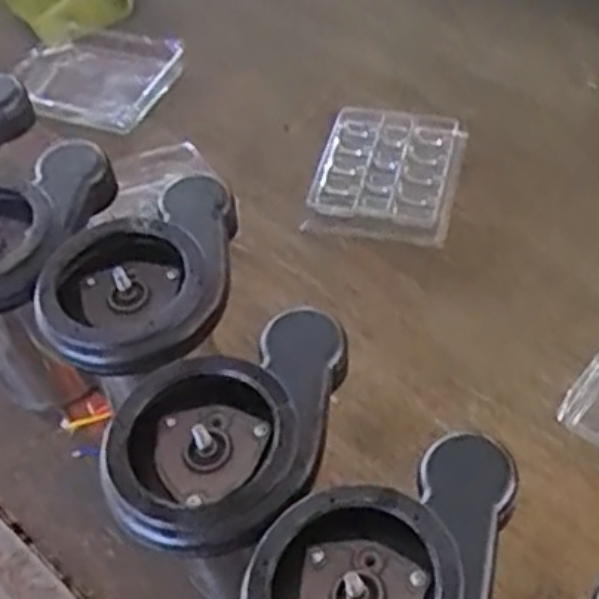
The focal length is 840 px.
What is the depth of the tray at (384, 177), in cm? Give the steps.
Opposite edges: (316, 169), (457, 186)
True size ≈ 14.5 cm
Size in the image = √((457 - 316)² + (186 - 169)²) = 142 px
Distance from the camera = focal length · true size / size in the image = 840 · 14.5 / 142 = 85.8 cm
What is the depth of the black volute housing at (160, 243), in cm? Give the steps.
Opposite edges: (38, 328), (238, 224)
True size ≈ 15.5 cm
Size in the image = √((238 - 38)² + (328 - 224)²) = 225 px
Distance from the camera = focal length · true size / size in the image = 840 · 15.5 / 225 = 57.9 cm
